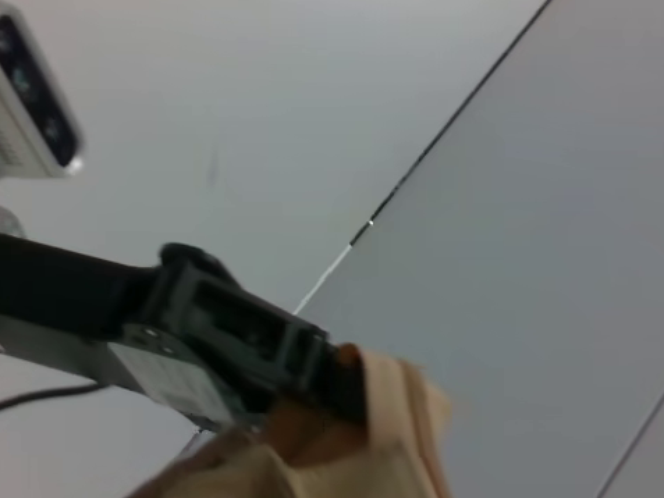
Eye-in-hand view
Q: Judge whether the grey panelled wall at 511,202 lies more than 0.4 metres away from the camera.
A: Yes.
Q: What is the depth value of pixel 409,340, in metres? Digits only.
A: 0.725
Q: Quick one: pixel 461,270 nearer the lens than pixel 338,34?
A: Yes.
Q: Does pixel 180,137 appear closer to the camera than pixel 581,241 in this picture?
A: No.
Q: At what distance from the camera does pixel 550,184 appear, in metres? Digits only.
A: 0.753
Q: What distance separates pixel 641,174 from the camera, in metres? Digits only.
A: 0.702
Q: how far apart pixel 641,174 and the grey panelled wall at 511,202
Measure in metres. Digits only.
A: 0.114
